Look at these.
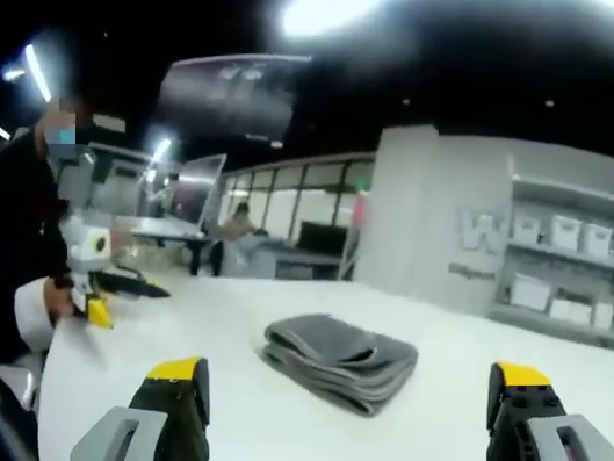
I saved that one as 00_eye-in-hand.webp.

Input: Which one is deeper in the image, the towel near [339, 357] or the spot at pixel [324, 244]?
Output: The spot at pixel [324, 244].
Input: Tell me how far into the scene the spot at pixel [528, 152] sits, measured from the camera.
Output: 6.1 ft.
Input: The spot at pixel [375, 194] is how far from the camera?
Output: 9.8 ft.
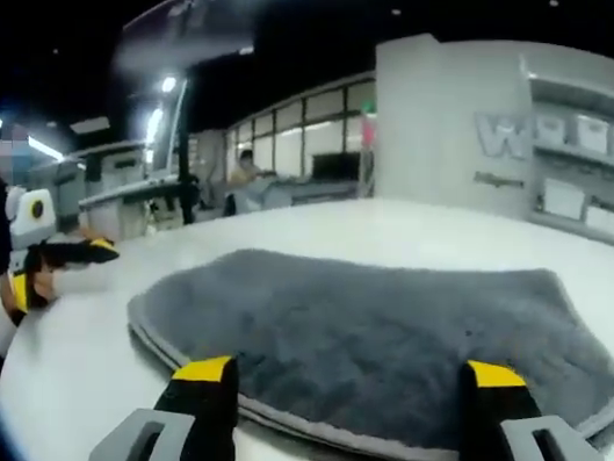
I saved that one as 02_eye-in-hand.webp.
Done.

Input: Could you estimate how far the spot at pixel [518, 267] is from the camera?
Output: 0.8 ft.
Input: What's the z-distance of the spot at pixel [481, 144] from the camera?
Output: 6.4 ft.
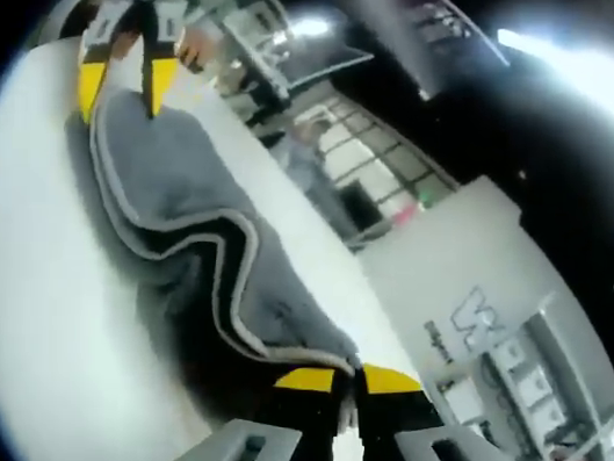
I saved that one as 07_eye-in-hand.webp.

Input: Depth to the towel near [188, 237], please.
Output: 0.4 ft.
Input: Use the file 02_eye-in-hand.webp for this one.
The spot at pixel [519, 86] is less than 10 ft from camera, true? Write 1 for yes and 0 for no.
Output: 1
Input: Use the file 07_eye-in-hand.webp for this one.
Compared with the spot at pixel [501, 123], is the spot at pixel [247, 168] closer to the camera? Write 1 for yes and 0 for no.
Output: 1
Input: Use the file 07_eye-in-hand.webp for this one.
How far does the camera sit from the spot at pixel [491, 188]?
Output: 8.0 ft.
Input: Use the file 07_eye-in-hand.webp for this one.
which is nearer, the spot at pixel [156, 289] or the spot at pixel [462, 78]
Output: The spot at pixel [156, 289].
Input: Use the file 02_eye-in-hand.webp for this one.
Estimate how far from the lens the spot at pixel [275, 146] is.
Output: 16.6 ft.
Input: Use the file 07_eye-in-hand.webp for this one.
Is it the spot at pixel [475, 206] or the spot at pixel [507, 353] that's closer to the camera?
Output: The spot at pixel [507, 353].
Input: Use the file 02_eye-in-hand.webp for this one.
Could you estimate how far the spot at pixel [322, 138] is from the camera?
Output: 13.7 ft.
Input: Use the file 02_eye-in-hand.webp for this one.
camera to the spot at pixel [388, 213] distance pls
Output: 2.2 ft.
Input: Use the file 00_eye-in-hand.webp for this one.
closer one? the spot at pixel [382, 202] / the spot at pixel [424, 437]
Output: The spot at pixel [424, 437].
